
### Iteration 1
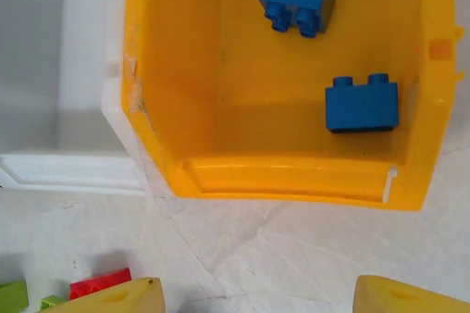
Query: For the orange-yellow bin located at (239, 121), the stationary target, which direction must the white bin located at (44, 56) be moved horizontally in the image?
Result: right
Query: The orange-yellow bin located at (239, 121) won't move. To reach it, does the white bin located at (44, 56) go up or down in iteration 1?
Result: down

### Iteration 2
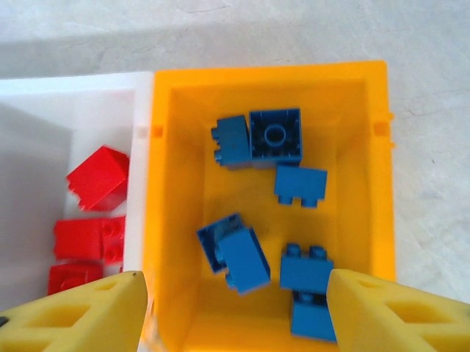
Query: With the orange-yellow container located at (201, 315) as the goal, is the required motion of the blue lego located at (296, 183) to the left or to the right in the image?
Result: left
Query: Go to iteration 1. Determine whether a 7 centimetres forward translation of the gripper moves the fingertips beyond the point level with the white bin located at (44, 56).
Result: no
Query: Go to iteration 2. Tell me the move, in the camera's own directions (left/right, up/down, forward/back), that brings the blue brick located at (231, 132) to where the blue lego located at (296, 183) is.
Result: right: 4.1 centimetres; down: 3.3 centimetres; back: 0.8 centimetres
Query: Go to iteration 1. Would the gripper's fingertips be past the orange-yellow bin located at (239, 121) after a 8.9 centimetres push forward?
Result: no
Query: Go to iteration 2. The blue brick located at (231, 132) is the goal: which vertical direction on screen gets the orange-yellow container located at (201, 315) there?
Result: up
